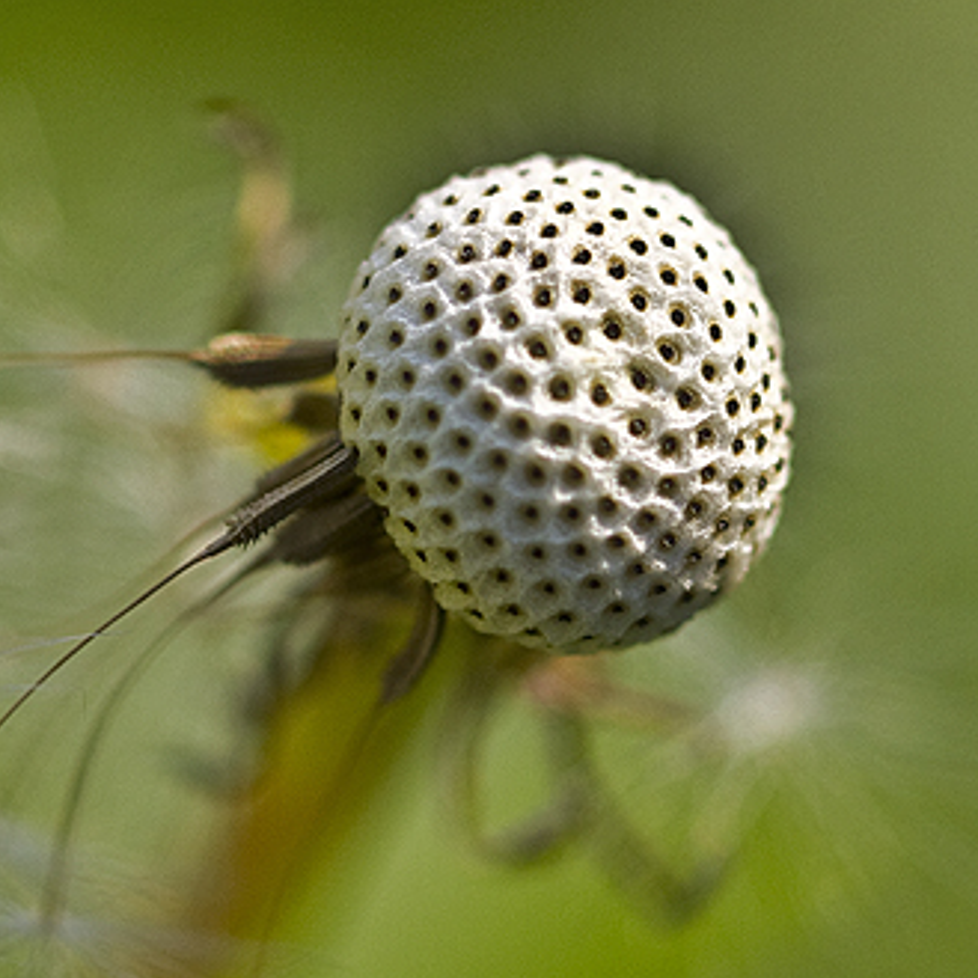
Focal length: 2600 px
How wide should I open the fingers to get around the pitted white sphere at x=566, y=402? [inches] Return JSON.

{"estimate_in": 0.4}

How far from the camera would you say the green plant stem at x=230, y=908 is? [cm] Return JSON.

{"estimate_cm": 7.3}

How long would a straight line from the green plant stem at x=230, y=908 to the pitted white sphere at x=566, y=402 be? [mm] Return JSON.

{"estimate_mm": 23}

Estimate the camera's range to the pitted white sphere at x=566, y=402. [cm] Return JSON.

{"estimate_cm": 5.5}

